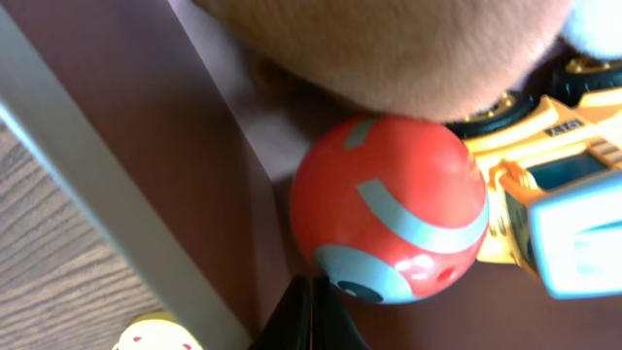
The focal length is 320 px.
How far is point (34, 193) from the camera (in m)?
0.154
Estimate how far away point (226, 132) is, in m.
0.121
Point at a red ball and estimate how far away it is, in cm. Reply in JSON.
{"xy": [390, 208], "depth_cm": 7.7}
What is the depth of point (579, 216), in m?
0.083
